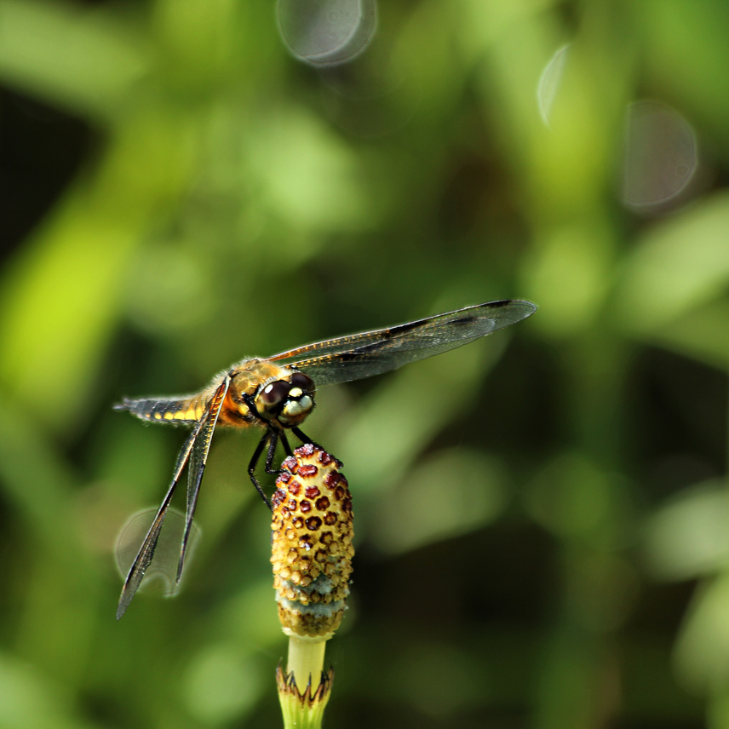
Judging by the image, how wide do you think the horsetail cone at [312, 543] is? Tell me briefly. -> 0.3 inches
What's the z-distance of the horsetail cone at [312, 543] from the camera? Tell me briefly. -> Roughly 5.4 inches from the viewpoint.
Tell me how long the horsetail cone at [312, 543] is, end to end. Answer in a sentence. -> That's around 0.8 inches.
